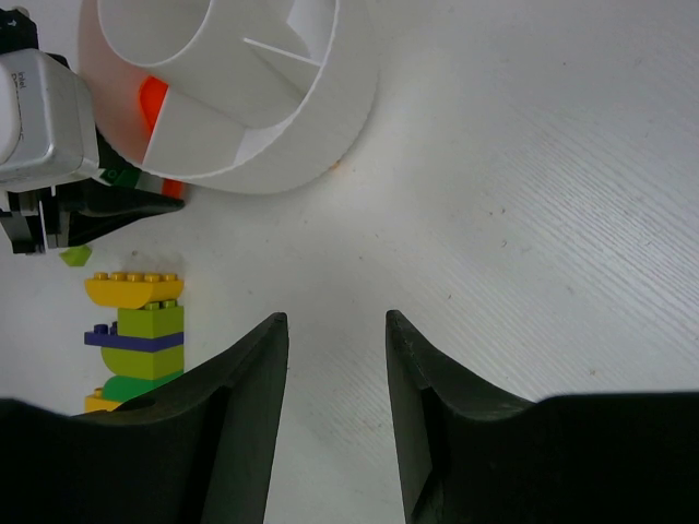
**Is the gripper on the left-hand side of the small green brick at (149,322)?
A. No B. Yes**
A.

**What lateral direction should the gripper take to retreat from the lime brick at (125,362)?
A. left B. right**
B.

**moving the gripper 0.09 m forward: do the fingertips end up past the lime brick at (125,362)?
A. No B. Yes**
B.

